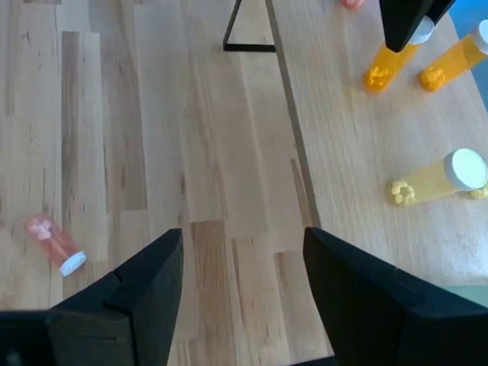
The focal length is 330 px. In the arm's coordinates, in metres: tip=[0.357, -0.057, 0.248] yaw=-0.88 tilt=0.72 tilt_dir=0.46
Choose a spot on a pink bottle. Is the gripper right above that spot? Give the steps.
Pink bottle: pixel (54, 243)
Where the gripper would land: (178, 282)
Offset right in the picture ≈ -0.126 m
Offset up in the picture ≈ 0.034 m
Picture right, in the arm's axes = (cos(yaw), sin(yaw)) = (cos(-0.88), sin(-0.88)) = (0.637, -0.771)
Picture up, in the arm's axes = (-sin(yaw), cos(yaw)) = (0.771, 0.637)
Move = offset right × picture right + offset up × picture up = -0.126 × (0.637, -0.771) + 0.034 × (0.771, 0.637) = (-0.054, 0.119) m
New position = tip + move = (0.357, -0.057) + (-0.054, 0.119) = (0.303, 0.062) m
Distance to move = √((-0.054)² + 0.119²) = 0.131 m
Lined up (within 0.02 m)? 0.131 ≥ 0.02, so no
